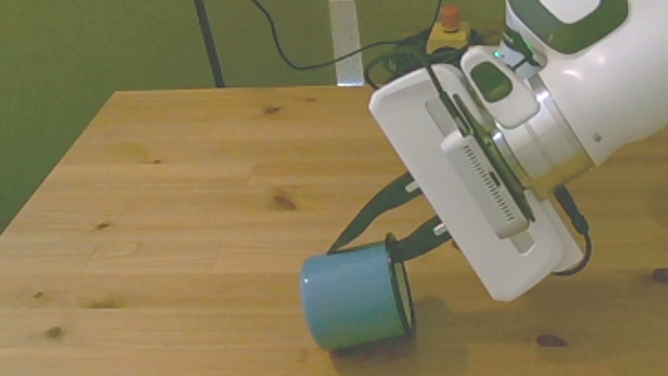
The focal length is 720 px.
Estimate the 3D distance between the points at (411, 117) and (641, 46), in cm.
17.9
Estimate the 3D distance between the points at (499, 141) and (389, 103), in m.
0.090
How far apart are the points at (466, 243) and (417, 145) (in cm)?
8.7
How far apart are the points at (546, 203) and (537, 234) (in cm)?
2.6
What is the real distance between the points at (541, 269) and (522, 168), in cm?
8.8
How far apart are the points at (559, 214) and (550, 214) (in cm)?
1.4
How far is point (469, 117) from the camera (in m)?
0.547
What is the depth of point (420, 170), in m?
0.566
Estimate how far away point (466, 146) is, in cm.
56.1
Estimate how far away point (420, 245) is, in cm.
58.1
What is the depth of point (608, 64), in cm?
51.6
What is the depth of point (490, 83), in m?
0.535
